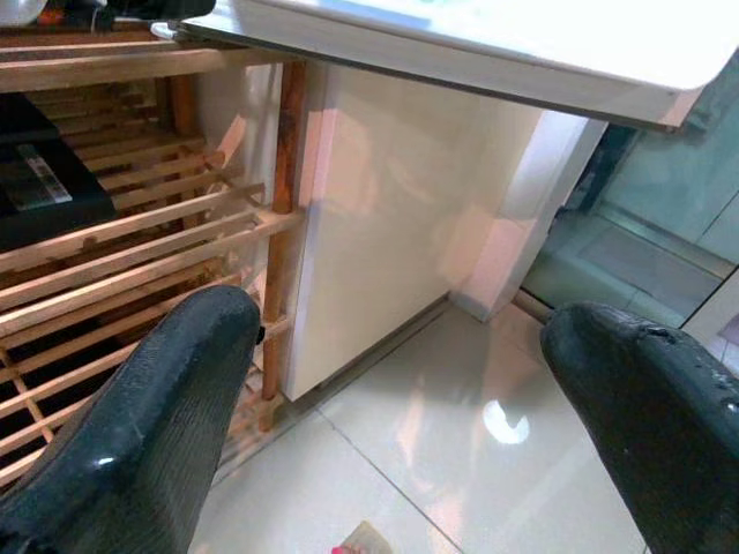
The extra depth of point <72, 57> over point <641, 426> is 23.4 cm.
Taking depth into account, point <303, 124> and point <320, 169> are 5.3 cm apart.
The distance from the camera to point <320, 169> is 52.8 cm.
Measured from the camera, the farther of point <609, 49> and point <280, 162> is point <280, 162>.
